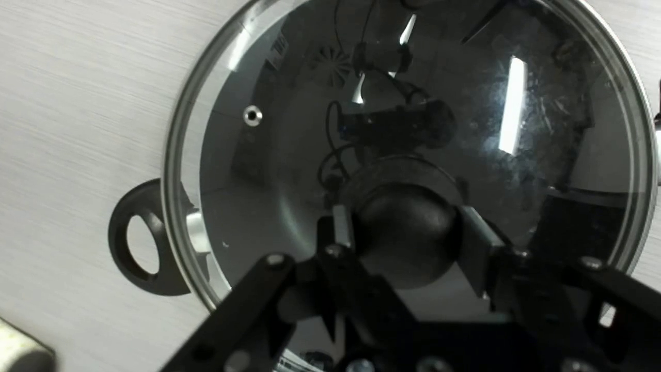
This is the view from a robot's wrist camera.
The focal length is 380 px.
The surface at <289, 159> is how far from the camera (cm)? A rough figure will do. Tell me briefly. Depth: 21 centimetres.
At which pixel can you see the lid, and how far away, in cm? <309, 134>, 21 centimetres
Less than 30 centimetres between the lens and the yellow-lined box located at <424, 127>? I'd need a view that shows the yellow-lined box, and this one doesn't.
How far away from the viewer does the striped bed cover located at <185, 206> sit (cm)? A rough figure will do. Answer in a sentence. I'd need a view that shows the striped bed cover, and this one doesn't.
Could you estimate how far the surface at <254, 131> is from the camera (cm)? A rough figure will do. Tell me briefly. About 21 centimetres from the camera.
